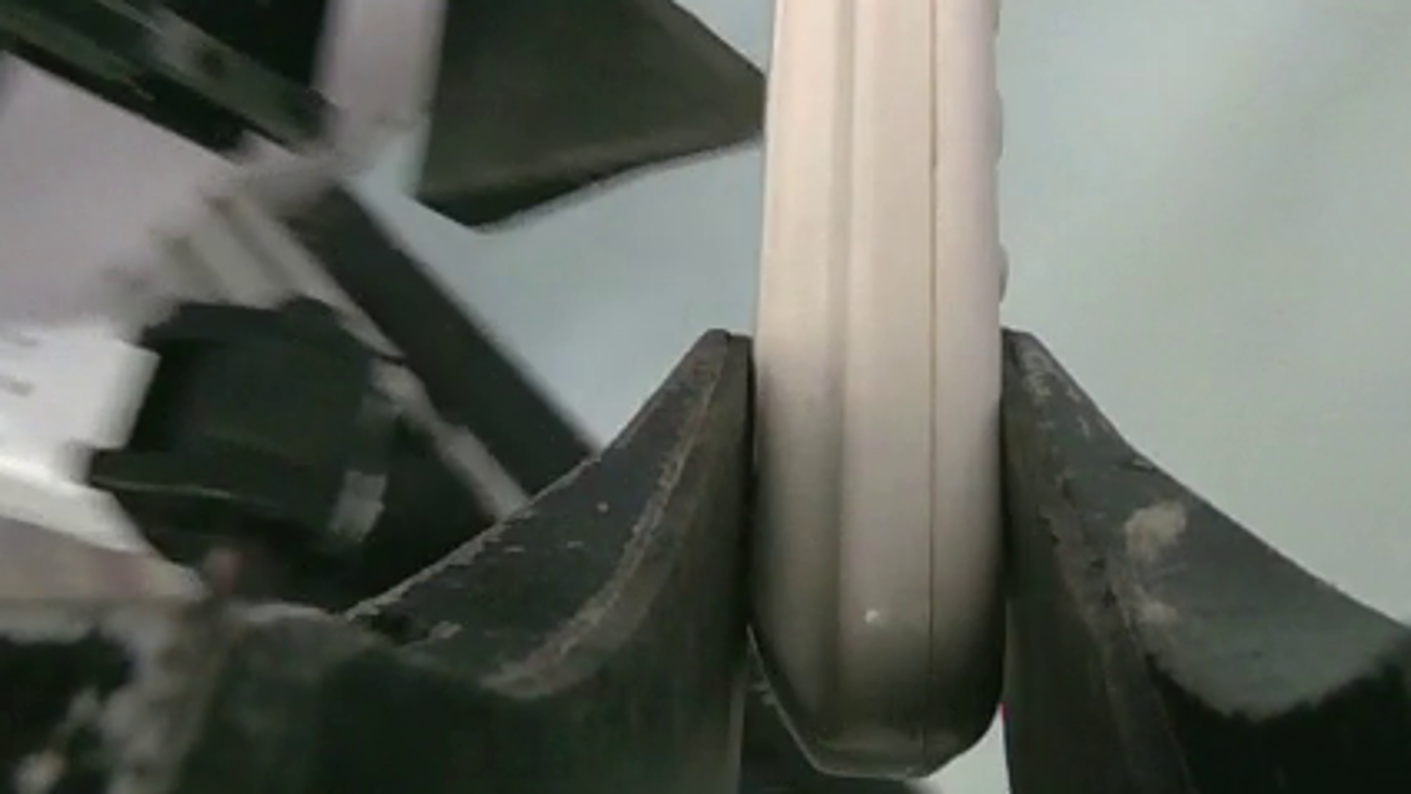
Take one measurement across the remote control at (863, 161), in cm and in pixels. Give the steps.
True size: about 2.1 cm
Endpoints: (766, 161), (999, 163)
Size in the image = sqrt((999 - 766)^2 + (163 - 161)^2) = 233 px
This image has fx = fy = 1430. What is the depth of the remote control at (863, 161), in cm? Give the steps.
Depth = focal length * true size / size in the image = 1430 * 2.1 / 233 = 12.9 cm
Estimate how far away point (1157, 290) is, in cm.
49.9
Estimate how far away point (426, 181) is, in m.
0.267
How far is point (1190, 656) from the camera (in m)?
0.069
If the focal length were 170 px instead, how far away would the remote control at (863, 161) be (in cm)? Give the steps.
Depth = focal length * true size / size in the image = 170 * 2.1 / 233 = 1.5 cm
